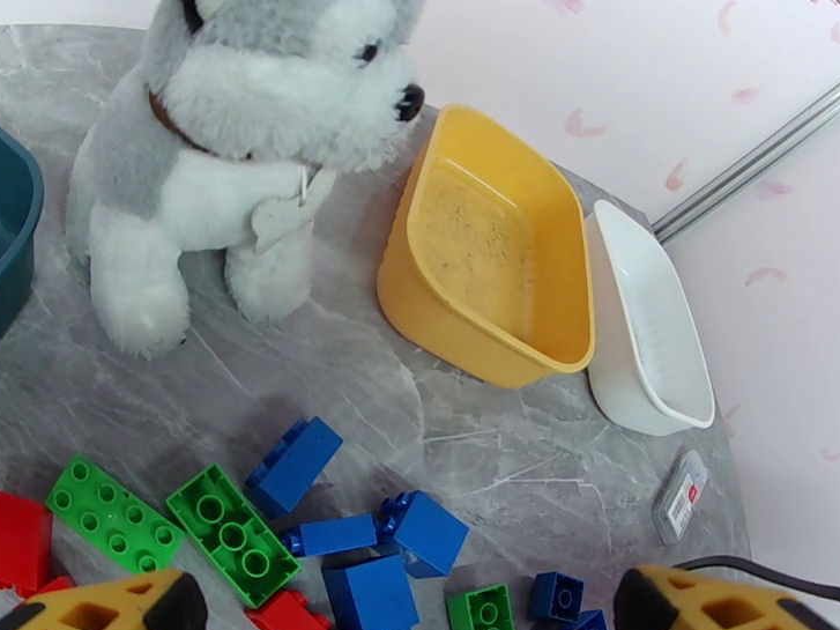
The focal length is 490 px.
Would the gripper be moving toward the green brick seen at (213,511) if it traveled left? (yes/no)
yes

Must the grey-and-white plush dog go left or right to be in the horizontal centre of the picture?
right

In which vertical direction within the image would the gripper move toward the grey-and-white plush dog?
up

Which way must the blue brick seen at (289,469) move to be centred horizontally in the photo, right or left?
right

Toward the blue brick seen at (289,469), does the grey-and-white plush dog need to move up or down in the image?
down

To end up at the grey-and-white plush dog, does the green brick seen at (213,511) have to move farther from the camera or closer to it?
closer

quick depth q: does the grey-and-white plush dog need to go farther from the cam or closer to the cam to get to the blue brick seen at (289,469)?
farther

